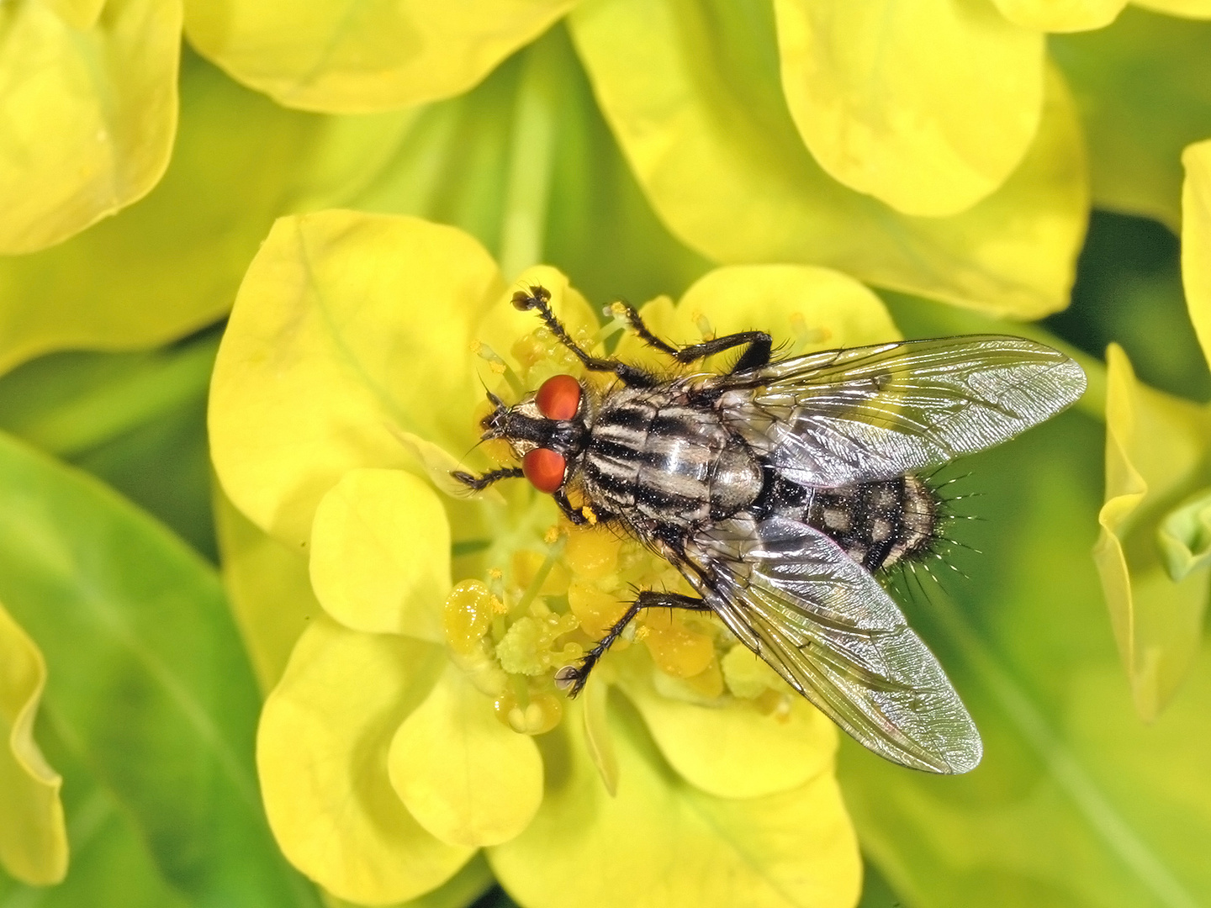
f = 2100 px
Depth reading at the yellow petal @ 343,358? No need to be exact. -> That's 5cm.
